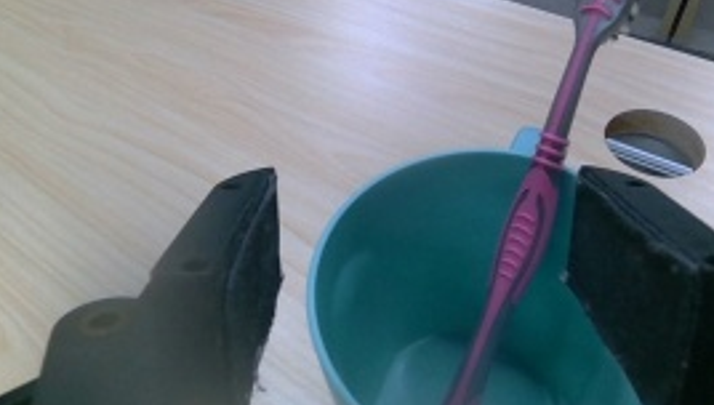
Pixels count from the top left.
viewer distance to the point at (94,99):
13.8 inches
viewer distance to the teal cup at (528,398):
8.5 inches
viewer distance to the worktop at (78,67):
14.7 inches
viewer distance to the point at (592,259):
3.7 inches
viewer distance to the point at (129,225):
11.3 inches
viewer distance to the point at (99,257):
10.9 inches
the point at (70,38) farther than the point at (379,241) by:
8.8 inches
